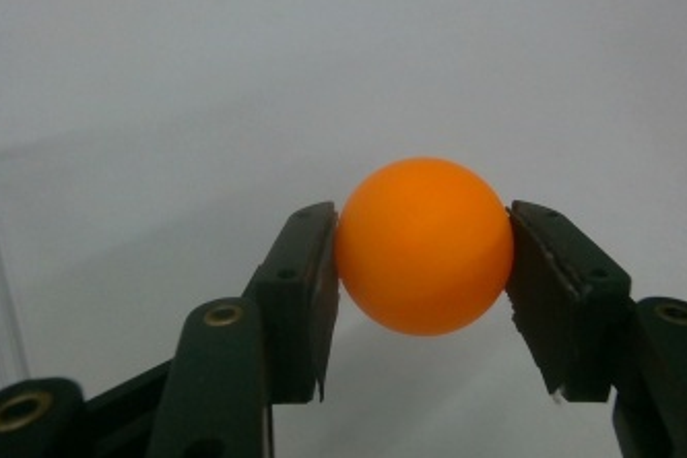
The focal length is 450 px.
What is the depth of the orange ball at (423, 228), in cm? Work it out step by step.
Physical size ≈ 3.4 cm
Edges: (423, 157), (423, 333)
Size in the image = 333 - 157 = 176 px
Depth = focal length * physical size / size in the image = 450 * 3.4 / 176 = 8.7 cm
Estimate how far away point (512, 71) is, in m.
0.260
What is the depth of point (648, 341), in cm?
6.0
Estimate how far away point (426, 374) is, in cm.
16.3
